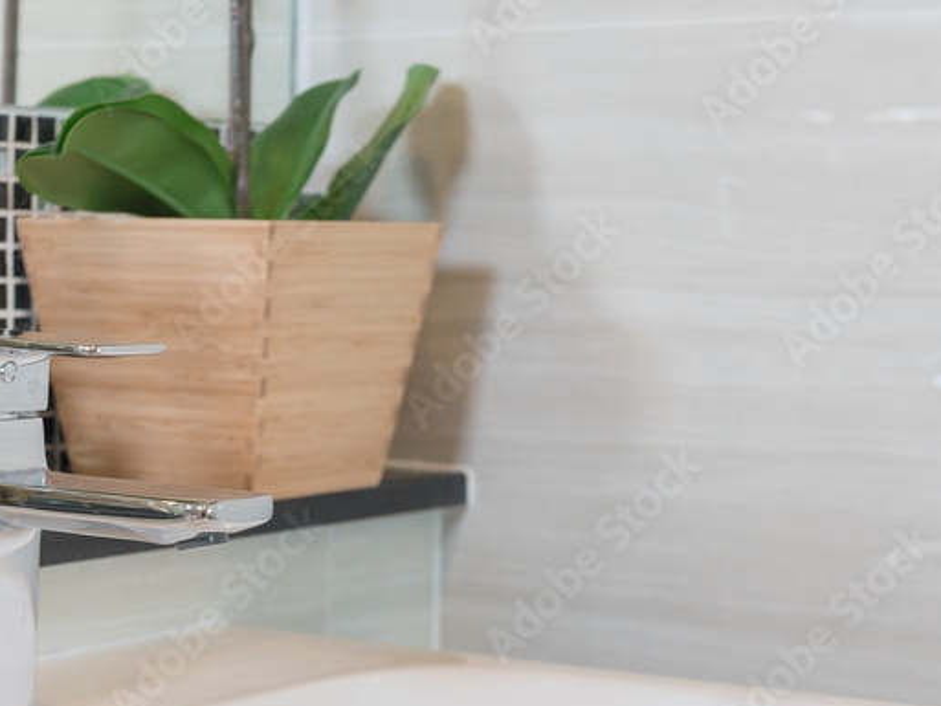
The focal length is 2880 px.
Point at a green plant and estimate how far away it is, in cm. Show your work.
Location: (195, 164)
Edge pixels: (19, 160), (397, 138)
Size in pixels = √((397 − 19)² + (160 − 138)²) = 379 px
Physical size ≈ 16.5 cm
Depth = focal length × physical size / size in pixels = 2880 × 16.5 / 379 = 125.4 cm
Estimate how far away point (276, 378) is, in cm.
124.3
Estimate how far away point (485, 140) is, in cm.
138.2
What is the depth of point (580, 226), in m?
1.356
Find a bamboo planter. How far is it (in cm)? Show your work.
Location: (232, 343)
Edge pixels: (41, 325), (411, 358)
Size in pixels = √((411 − 41)² + (358 − 325)²) = 371 px
Physical size ≈ 16.2 cm
Depth = focal length × physical size / size in pixels = 2880 × 16.2 / 371 = 125.8 cm
